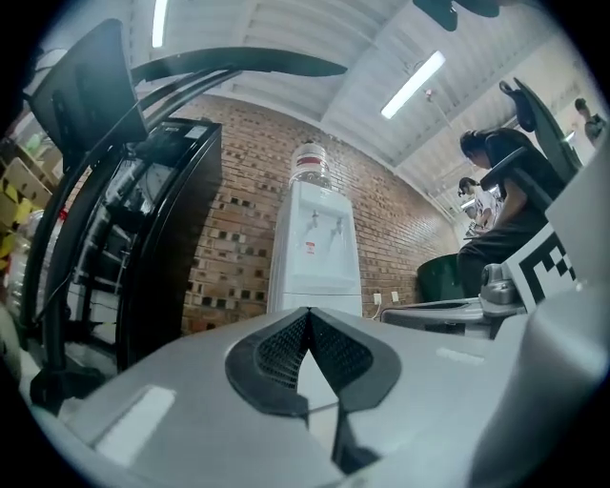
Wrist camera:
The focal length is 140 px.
> What depth does the camera see the dispenser at column 315, row 252 at?
Roughly 0.5 meters from the viewpoint.
> What depth does the camera see pixel column 362, row 214 at?
Roughly 1.3 meters from the viewpoint.
> What depth does the camera see pixel column 300, row 116 at?
Roughly 1.6 meters from the viewpoint.
